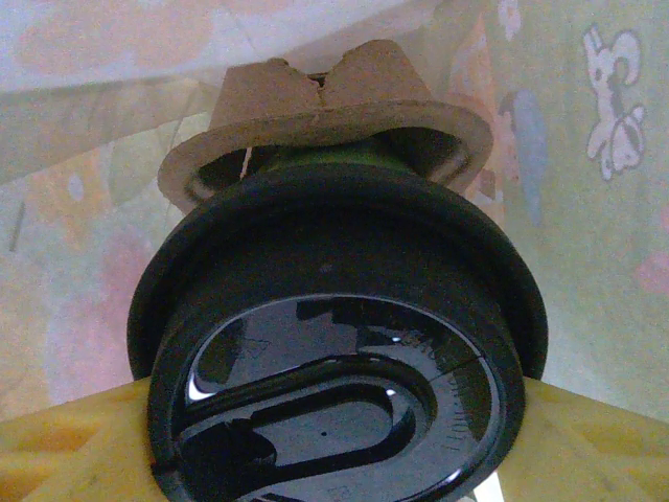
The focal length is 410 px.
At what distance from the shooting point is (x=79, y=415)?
7.2 centimetres

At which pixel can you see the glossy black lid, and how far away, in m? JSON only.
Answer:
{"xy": [335, 419], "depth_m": 0.079}

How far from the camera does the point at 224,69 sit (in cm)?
17.2

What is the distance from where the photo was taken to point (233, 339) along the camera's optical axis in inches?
2.84

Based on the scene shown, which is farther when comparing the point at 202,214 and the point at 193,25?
the point at 193,25

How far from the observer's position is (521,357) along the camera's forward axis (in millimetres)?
93

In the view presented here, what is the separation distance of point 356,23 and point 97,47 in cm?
10.6

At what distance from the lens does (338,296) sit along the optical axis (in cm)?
6.7

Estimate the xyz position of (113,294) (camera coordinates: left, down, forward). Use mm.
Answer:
(119, 24, 222)

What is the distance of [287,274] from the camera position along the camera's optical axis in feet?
0.216

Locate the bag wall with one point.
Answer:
(585, 157)

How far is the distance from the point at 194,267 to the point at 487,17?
0.161 m

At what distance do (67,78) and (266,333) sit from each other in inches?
6.44

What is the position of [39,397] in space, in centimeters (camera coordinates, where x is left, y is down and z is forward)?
(18.0, 9.0, 24.9)

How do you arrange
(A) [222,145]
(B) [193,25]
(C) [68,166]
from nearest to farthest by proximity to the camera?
(A) [222,145], (B) [193,25], (C) [68,166]

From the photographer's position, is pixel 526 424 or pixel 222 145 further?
pixel 222 145

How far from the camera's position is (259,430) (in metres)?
0.080

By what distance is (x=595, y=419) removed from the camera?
0.071m

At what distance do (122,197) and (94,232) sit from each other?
2.6cm
